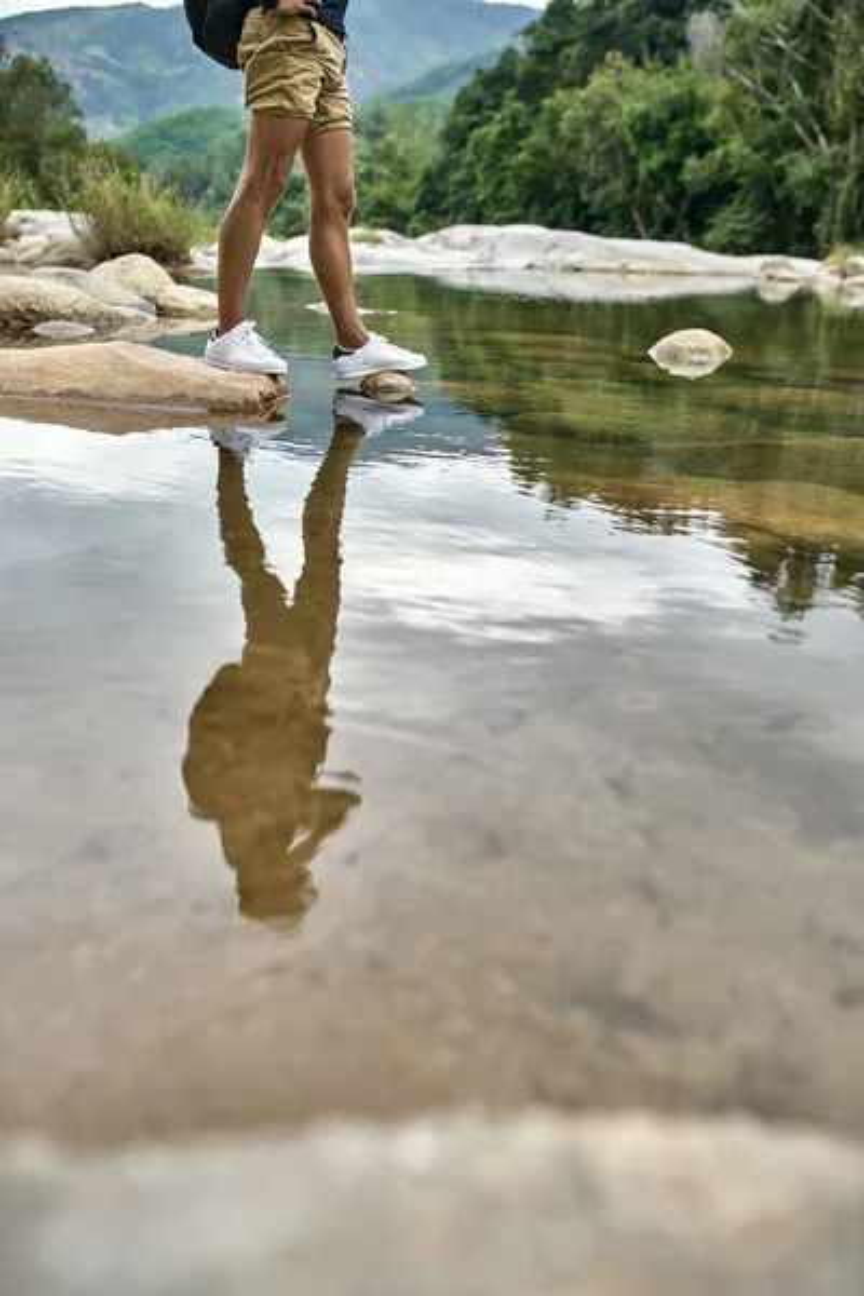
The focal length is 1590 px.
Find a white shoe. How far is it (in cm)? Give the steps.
Position in the image: (374, 359)
Edges: (333, 363), (424, 357)
Size in pixels = sqrt((424 - 333)^2 + (363 - 357)^2) = 91 px
Actual size: about 27.2 cm
Depth = focal length * actual size / size in pixels = 1590 * 27.2 / 91 = 475.3 cm
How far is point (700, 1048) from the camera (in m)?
2.407
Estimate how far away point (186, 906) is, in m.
2.510
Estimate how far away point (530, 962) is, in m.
2.471
